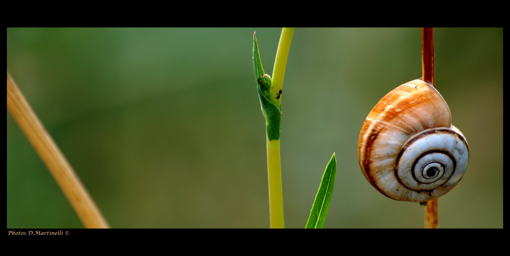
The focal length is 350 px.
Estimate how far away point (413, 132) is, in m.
0.061
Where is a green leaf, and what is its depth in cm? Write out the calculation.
Position in the image: (264, 102)
Edges: (254, 33), (277, 140)
Span in the image = √((277 - 254)² + (140 - 33)²) = 109 px
True span ≈ 1.6 cm
Depth = focal length · true span / span in the image = 350 · 1.6 / 109 = 5.1 cm
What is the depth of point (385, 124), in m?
0.061
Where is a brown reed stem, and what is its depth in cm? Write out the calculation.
Position in the image: (432, 81)
Edges: (427, 27), (432, 227)
Span in the image = √((432 - 427)² + (227 - 27)²) = 200 px
True span ≈ 3.3 cm
Depth = focal length · true span / span in the image = 350 · 3.3 / 200 = 5.8 cm
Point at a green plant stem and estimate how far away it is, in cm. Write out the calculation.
Position in the image: (276, 143)
Edges: (273, 227), (284, 27)
Span in the image = √((284 - 273)² + (227 - 27)²) = 200 px
True span ≈ 3.0 cm
Depth = focal length · true span / span in the image = 350 · 3.0 / 200 = 5.2 cm
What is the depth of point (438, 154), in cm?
6.3
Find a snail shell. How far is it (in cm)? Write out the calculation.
Position in the image: (412, 145)
Edges: (403, 84), (421, 201)
Span in the image = √((421 - 403)² + (201 - 84)²) = 118 px
True span ≈ 2.1 cm
Depth = focal length · true span / span in the image = 350 · 2.1 / 118 = 6.2 cm
